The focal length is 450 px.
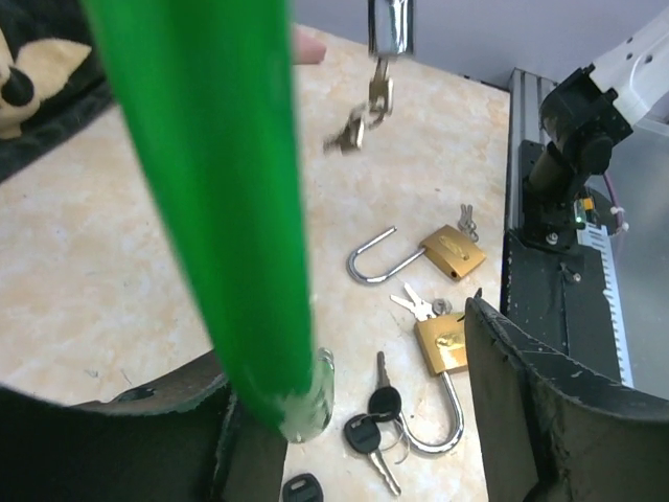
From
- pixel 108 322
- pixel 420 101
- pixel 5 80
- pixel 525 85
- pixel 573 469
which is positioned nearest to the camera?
pixel 573 469

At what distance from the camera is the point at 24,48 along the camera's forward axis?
1.402 feet

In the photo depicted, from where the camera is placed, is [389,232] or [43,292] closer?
[43,292]

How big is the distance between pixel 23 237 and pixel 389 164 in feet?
1.212

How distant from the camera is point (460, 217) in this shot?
50.5 cm

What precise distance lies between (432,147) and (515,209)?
0.135 m

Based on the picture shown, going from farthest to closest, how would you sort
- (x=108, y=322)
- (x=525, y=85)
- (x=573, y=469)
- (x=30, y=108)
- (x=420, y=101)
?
(x=525, y=85)
(x=420, y=101)
(x=30, y=108)
(x=108, y=322)
(x=573, y=469)

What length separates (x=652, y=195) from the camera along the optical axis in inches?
23.09

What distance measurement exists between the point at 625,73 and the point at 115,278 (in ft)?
1.637

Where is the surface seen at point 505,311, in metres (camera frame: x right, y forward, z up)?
(0.173, 0.439, -0.061)

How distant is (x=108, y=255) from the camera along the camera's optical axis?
16.32 inches

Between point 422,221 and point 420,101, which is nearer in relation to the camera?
point 422,221

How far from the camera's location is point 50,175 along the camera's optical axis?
460mm

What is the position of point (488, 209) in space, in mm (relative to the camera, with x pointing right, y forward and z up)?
(184, 523, 49)

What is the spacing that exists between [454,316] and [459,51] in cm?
54.5

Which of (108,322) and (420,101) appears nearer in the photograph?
(108,322)

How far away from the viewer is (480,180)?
1.817 ft

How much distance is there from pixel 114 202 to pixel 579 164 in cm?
46.7

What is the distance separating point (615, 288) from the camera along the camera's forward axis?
46.8cm

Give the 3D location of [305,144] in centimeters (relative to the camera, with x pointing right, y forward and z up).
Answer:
(-3.3, 54.5, 12.6)

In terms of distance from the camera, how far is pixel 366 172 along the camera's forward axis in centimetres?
53.1

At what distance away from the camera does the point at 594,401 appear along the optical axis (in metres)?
0.066

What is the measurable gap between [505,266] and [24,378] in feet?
1.421
